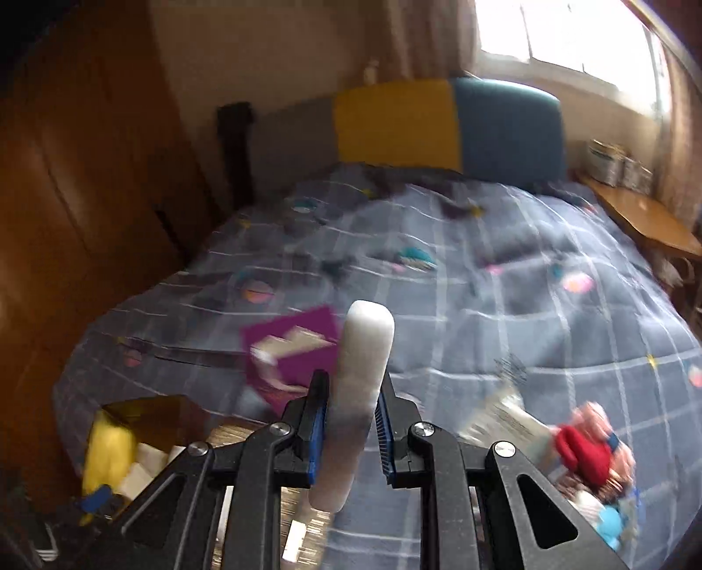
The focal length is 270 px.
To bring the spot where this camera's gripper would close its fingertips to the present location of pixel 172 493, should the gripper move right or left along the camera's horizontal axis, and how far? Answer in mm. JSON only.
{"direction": "left", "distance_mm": 49}

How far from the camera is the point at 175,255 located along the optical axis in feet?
3.659

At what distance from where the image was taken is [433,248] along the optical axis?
1.777ft

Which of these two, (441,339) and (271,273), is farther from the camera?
(271,273)

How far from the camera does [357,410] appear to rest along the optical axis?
0.092 metres

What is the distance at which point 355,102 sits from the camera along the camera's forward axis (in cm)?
68.4

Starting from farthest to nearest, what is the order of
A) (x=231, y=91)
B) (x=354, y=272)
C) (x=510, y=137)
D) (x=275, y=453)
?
1. (x=231, y=91)
2. (x=510, y=137)
3. (x=354, y=272)
4. (x=275, y=453)

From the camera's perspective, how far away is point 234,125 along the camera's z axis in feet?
2.862

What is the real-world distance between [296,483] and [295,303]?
439 mm

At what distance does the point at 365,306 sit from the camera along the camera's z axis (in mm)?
90

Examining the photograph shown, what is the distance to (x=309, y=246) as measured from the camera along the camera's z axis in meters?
0.548

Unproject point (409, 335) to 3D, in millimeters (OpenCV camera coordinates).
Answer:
(90, 43, 391)

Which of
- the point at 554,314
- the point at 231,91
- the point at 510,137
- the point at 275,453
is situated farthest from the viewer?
the point at 231,91

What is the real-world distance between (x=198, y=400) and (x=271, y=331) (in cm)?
25.3

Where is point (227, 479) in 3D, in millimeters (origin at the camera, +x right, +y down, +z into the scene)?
(-36, 51, 62)

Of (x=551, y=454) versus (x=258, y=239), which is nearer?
(x=551, y=454)

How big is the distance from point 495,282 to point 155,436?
25.55 inches

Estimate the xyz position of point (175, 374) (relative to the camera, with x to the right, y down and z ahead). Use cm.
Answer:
(-33.5, 13.1, 43.2)

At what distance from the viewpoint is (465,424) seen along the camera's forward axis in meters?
0.282

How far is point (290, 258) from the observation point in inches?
21.24

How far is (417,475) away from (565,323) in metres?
0.400

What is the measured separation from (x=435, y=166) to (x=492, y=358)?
633 millimetres

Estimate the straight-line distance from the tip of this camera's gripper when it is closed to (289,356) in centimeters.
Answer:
12.1

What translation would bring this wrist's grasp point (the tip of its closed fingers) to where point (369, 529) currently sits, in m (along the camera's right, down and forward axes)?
(0.021, 0.202, 0.084)

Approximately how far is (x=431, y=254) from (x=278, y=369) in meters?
0.413

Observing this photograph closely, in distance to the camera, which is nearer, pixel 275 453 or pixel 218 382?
pixel 275 453

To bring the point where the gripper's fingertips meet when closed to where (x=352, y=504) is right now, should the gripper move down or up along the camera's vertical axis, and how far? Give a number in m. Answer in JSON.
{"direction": "down", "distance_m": 0.180}
